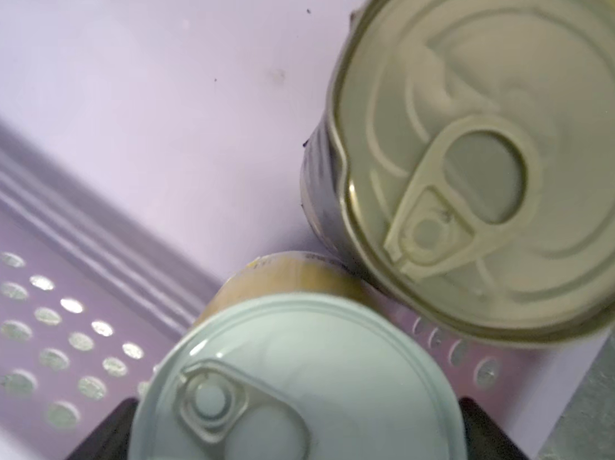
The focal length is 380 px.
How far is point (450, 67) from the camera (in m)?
0.067
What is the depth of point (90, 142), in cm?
16.9
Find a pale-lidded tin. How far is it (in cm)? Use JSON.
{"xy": [294, 405], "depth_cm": 7.7}
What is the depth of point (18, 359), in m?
0.102
